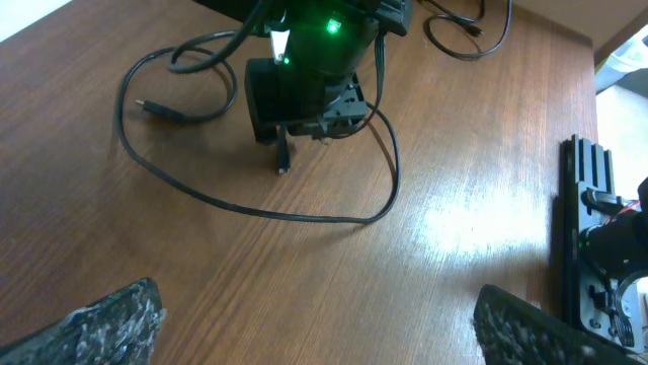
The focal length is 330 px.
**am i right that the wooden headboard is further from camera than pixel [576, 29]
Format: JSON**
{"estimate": null}

